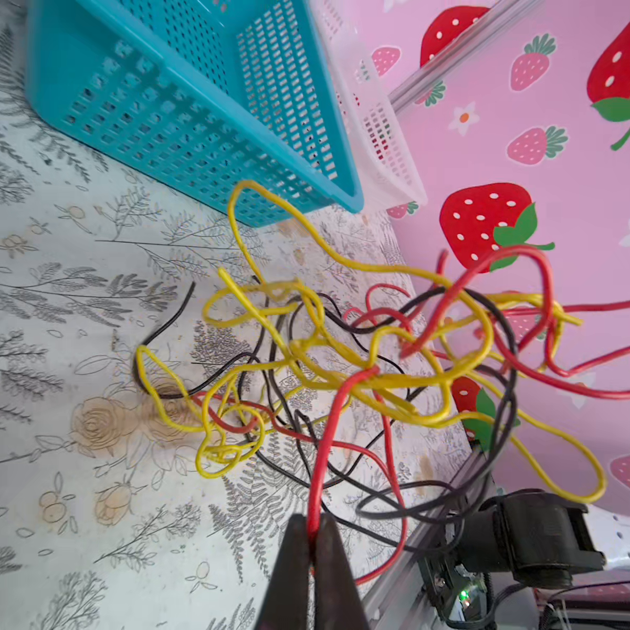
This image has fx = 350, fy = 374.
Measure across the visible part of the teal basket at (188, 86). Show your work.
Real size ≈ 25.6 cm
Edge pixels: (32, 106), (336, 106)
Size in the image = 336 - 32 = 304 px
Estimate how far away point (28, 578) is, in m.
0.148
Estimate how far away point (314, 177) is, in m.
0.252
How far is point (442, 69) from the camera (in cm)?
75.3
